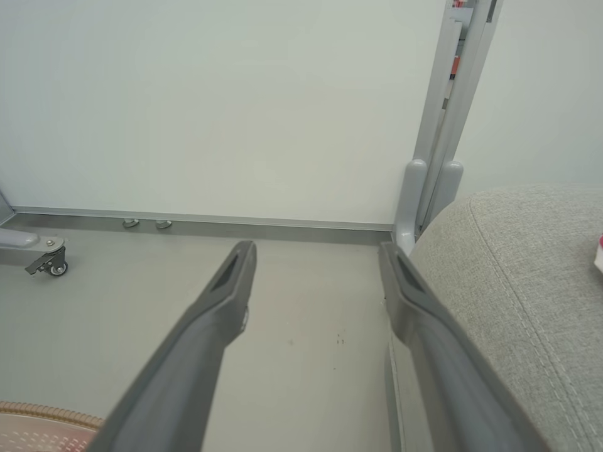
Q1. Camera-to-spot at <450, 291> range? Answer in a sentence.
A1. From the lens, the spot at <450, 291> is about 0.249 m away.

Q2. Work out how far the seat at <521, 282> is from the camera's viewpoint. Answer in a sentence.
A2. The camera is separated from the seat at <521, 282> by 0.204 m.

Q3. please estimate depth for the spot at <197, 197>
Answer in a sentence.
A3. The camera sees the spot at <197, 197> at a depth of 0.647 m.

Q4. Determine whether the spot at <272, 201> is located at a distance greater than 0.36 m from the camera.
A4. Yes

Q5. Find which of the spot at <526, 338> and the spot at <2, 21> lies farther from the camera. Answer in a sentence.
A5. In this photo, of the spot at <526, 338> and the spot at <2, 21>, the more distant one is the spot at <2, 21>.

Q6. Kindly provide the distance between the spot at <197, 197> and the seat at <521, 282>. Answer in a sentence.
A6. The 3D distance between the spot at <197, 197> and the seat at <521, 282> comes to 0.583 m.

